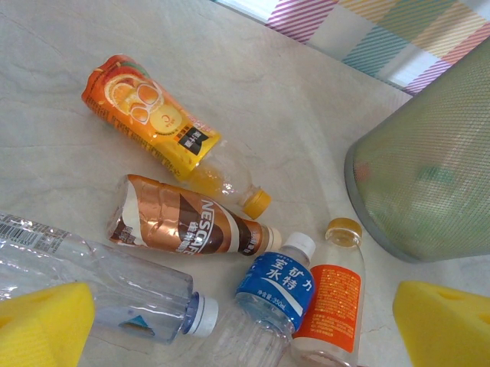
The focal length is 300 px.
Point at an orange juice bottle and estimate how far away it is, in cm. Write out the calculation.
Pixel: (121, 93)
Edges: (94, 70), (266, 208)
Span in pixels = sqrt((266 - 94)^2 + (208 - 70)^2) = 221 px
Physical span: about 20.2 cm
Depth = focal length * physical span / span in pixels = 300 * 20.2 / 221 = 27.4 cm
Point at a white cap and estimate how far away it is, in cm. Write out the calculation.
Pixel: (298, 240)
Edges: (289, 238), (314, 250)
Span in pixels = sqrt((314 - 289)^2 + (250 - 238)^2) = 28 px
Physical span: about 2.8 cm
Depth = focal length * physical span / span in pixels = 300 * 2.8 / 28 = 30.0 cm
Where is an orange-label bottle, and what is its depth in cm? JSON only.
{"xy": [331, 317], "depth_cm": 26.7}
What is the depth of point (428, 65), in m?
0.598
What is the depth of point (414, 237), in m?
0.372
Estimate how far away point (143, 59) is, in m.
0.364
